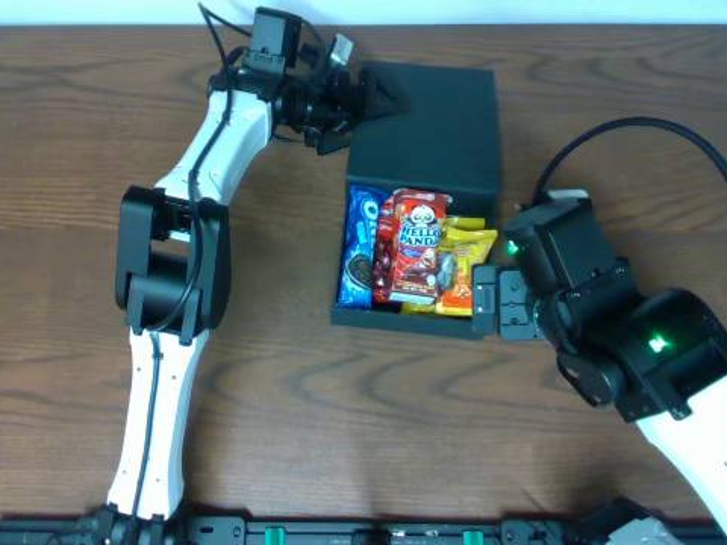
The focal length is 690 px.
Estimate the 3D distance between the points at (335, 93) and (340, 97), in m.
0.014
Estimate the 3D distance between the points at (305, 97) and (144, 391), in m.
0.403
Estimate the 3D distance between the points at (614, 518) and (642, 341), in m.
0.334
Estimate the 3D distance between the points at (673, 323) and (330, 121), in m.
0.535
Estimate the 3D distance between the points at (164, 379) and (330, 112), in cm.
40.0
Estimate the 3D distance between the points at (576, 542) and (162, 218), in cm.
51.9
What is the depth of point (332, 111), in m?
0.864
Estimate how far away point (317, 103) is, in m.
0.851
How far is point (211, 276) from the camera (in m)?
0.607
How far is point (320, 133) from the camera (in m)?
0.890
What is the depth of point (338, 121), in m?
0.853
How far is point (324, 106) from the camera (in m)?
0.857
